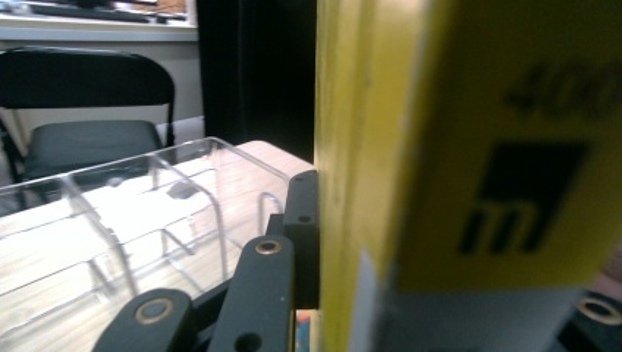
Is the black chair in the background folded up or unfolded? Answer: Unfolded
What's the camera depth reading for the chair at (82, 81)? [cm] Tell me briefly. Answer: Maybe 83.0 centimeters.
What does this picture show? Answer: A dark gripper is around a yellow box close to the camera, with a clear divided rack on a light wooden table and a black chair behind it.
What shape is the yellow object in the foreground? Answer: It is box-shaped, with flat sides and straight edges.
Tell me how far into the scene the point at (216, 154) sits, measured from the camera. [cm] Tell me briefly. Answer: Maybe 40.0 centimeters.
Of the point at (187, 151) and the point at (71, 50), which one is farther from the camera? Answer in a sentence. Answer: The point at (71, 50) is the farther one.
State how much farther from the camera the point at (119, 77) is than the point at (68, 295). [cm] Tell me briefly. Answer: Close to 52.7 centimeters.
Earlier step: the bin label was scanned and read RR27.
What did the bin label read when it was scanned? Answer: RR27
